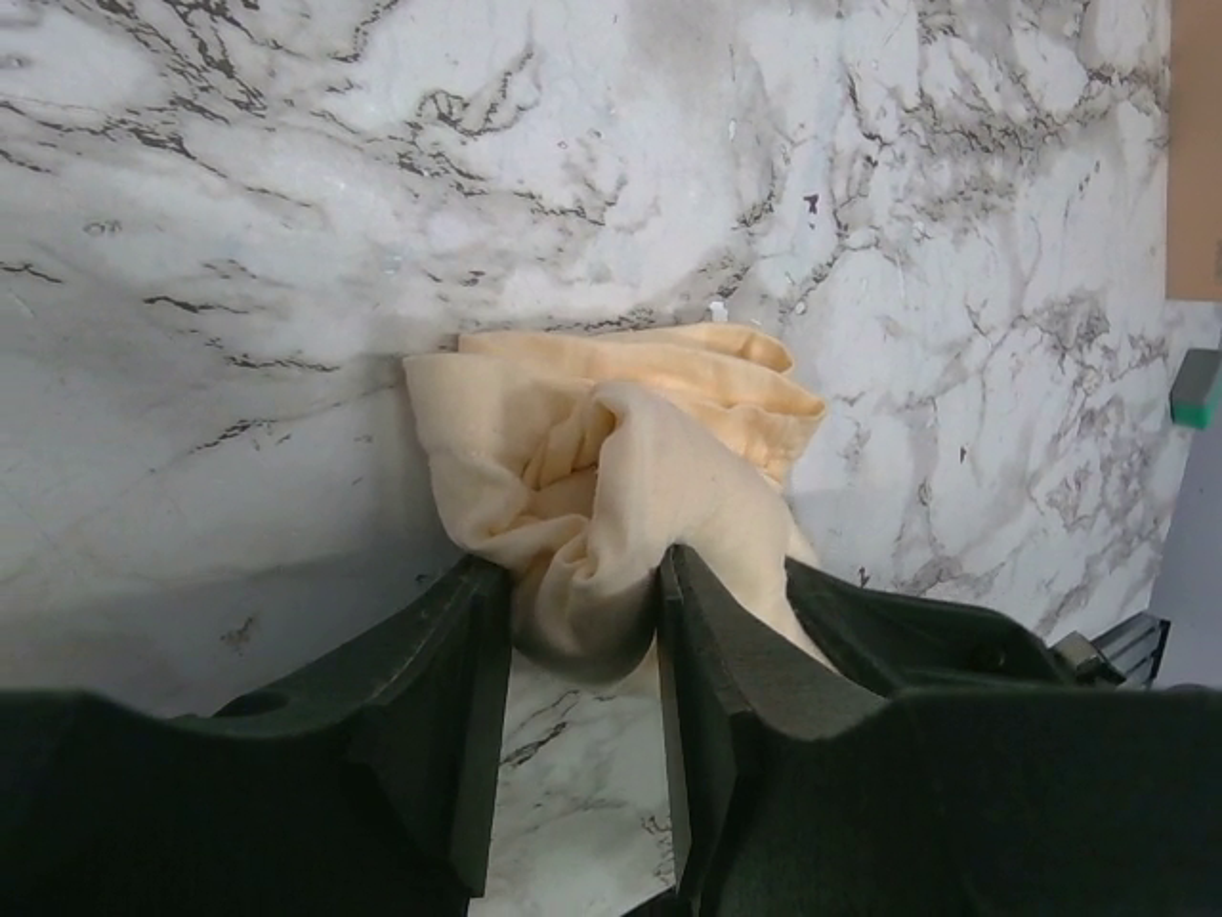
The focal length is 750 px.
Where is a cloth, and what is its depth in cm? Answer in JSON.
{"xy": [587, 453], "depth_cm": 14.2}
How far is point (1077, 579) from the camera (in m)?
0.474
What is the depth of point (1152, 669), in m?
0.680
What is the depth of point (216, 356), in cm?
11.5
